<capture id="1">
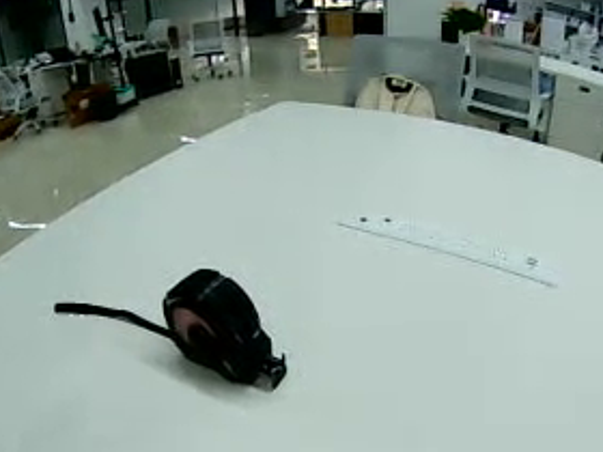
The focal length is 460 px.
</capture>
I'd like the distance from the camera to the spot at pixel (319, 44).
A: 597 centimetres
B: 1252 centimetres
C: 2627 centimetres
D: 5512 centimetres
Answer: A
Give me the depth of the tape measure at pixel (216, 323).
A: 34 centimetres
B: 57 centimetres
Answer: A
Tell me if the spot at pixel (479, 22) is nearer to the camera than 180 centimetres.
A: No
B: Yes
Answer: A
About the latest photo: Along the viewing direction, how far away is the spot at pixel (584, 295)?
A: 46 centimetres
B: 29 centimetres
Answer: A
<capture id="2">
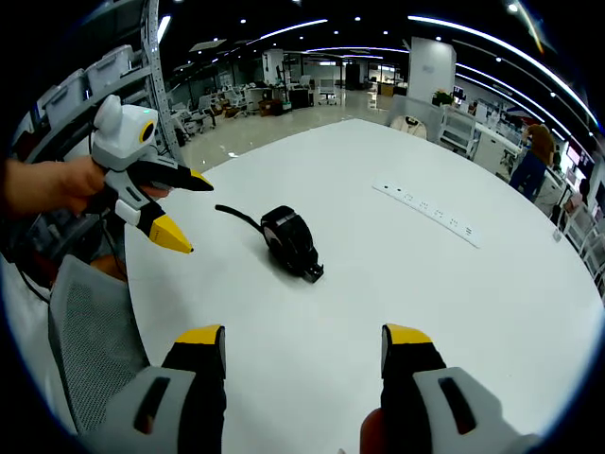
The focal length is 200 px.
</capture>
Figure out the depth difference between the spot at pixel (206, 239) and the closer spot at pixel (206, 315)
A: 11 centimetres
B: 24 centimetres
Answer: A
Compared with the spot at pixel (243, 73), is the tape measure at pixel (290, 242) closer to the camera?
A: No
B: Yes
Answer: B
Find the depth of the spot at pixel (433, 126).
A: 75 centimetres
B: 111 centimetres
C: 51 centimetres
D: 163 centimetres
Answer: B
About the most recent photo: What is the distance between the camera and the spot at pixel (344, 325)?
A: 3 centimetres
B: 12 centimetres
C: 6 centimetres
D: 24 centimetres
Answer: D
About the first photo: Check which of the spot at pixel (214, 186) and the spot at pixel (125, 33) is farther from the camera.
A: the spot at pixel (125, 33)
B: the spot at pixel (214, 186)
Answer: A
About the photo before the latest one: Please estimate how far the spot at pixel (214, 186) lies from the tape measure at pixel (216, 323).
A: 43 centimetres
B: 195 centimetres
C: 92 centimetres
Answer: A
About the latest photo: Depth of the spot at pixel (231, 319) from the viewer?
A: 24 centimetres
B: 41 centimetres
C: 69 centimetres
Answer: A
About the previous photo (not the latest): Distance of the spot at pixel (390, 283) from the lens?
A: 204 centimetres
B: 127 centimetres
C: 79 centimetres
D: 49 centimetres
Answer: D
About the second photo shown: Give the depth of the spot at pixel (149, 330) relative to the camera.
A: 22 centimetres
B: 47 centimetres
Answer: A
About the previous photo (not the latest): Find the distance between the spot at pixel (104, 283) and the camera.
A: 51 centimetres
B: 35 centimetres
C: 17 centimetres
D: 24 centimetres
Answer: A
